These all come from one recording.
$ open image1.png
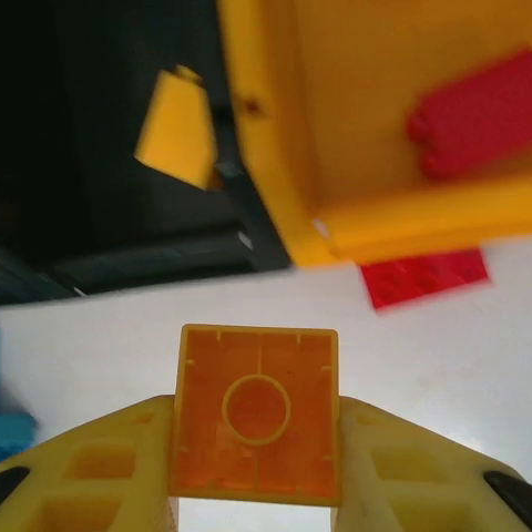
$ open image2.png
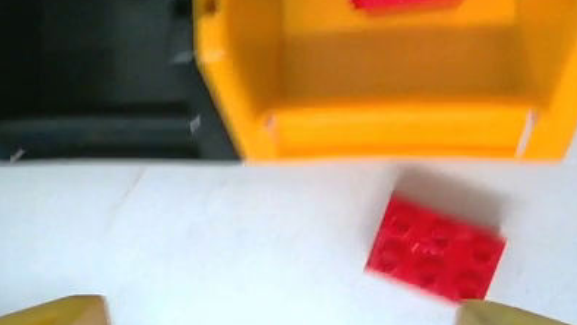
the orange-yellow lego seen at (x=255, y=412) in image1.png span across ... 30 mm
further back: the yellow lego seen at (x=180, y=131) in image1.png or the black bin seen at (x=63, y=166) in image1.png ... the black bin
